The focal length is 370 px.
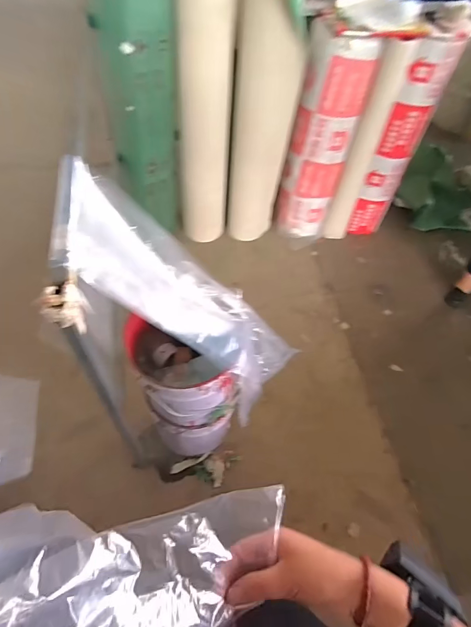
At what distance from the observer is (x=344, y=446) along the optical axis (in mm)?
1532

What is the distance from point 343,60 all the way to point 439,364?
136.6 centimetres

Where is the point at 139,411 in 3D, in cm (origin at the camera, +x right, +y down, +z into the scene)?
(-33.1, 33.7, 126.6)

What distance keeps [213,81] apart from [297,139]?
43.9cm

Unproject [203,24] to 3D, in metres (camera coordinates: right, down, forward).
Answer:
(-0.108, -0.975, 1.241)

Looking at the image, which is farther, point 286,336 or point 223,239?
point 223,239

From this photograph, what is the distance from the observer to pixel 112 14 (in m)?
1.17

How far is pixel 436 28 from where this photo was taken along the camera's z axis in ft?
4.32

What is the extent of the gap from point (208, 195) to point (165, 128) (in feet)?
1.35

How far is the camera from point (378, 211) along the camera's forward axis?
2.03 metres

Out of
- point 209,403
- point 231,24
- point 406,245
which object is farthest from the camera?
point 406,245

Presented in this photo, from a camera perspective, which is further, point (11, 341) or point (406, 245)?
point (406, 245)

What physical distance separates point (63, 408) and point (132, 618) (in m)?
1.39

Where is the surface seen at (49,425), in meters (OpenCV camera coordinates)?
(-0.750, 0.451, 1.482)

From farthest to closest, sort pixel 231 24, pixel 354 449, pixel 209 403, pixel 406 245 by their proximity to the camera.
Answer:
1. pixel 406 245
2. pixel 354 449
3. pixel 231 24
4. pixel 209 403

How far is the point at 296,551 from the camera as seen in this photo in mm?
352

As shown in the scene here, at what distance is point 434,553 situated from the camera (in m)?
1.26

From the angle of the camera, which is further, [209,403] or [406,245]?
[406,245]

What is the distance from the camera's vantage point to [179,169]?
1.69 meters

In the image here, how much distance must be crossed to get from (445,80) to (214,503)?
178.6 centimetres

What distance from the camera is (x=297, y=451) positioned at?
1.66 m

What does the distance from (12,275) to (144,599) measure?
1778 mm

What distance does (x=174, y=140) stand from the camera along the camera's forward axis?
5.120ft
